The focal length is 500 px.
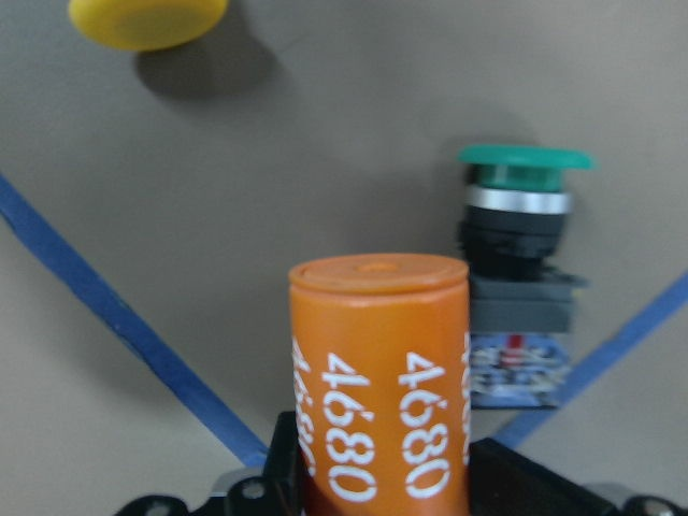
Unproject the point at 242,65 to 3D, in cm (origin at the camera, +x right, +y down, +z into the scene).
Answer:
(-3.3, -6.1, 15.7)

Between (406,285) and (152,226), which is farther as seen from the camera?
(152,226)

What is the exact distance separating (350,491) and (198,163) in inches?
4.23

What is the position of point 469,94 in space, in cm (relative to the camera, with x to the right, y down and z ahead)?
(4.1, -5.5, 16.6)

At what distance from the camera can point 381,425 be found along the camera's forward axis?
10.6cm

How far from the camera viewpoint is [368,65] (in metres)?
0.16

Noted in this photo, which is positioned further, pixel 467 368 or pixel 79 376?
pixel 79 376

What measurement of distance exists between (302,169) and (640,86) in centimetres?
12.1

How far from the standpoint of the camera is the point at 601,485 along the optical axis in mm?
195

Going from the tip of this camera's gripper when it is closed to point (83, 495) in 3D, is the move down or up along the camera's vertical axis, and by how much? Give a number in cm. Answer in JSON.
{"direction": "down", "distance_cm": 2.4}

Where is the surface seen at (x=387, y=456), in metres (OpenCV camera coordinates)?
(0.009, 0.042, 0.107)

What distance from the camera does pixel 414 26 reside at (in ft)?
0.53

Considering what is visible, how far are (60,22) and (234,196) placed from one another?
0.07 m

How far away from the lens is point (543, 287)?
14.5 centimetres

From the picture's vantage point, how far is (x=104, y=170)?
0.16 m

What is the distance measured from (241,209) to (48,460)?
10.8 centimetres

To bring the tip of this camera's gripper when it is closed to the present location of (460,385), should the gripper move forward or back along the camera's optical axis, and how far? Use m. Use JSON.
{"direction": "back", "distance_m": 0.045}

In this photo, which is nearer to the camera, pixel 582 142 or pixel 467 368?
pixel 467 368

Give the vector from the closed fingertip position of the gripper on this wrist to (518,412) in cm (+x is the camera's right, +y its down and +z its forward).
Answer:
(5.2, 0.0, 2.6)

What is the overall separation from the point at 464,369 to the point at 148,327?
0.343 feet

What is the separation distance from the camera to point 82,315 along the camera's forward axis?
16.2 cm

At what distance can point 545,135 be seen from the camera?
17.2cm

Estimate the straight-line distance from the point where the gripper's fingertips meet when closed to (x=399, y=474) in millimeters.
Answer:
54

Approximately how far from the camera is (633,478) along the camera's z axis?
0.647ft

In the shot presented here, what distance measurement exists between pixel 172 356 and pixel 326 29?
118 millimetres
